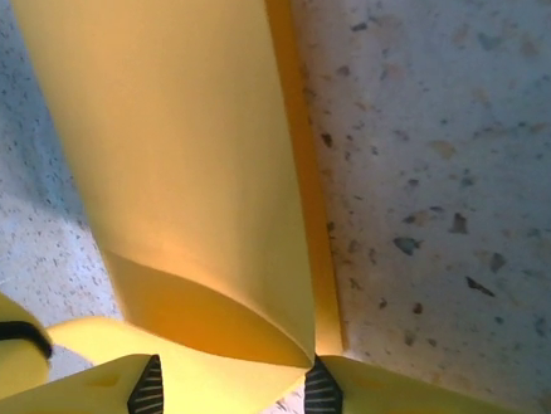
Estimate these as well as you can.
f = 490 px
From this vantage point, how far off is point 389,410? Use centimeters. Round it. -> Approx. 7 centimeters.
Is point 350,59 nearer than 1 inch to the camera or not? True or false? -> False.
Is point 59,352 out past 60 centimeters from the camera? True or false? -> False.
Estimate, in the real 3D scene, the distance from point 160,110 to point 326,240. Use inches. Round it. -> Approx. 2 inches.
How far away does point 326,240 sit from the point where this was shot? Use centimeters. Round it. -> Approx. 9 centimeters.
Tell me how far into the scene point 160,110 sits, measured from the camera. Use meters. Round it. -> Approx. 0.10 meters.
